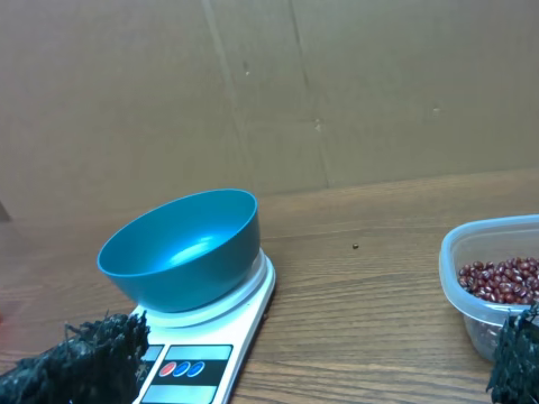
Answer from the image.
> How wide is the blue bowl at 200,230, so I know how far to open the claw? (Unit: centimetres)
Maybe 13.8 cm.
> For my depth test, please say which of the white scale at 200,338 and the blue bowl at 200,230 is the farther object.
the blue bowl
